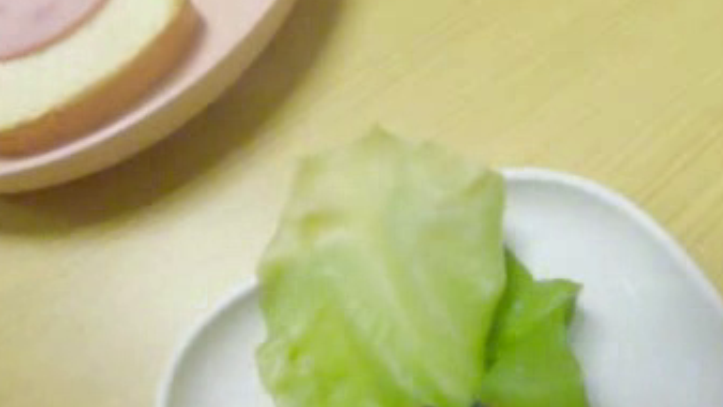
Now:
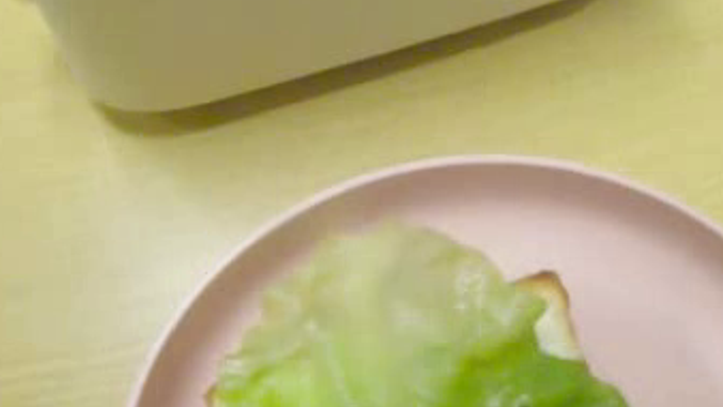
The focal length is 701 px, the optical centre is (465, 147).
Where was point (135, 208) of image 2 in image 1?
out of view
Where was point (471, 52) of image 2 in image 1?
out of view
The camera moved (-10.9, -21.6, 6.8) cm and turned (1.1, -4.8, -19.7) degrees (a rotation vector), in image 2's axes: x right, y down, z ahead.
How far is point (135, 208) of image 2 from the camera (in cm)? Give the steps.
Match in image 1: out of view, so can't triangulate
Estimated depth: about 21.7 cm
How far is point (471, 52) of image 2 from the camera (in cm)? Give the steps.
Match in image 1: out of view, so can't triangulate
Estimated depth: about 26.2 cm
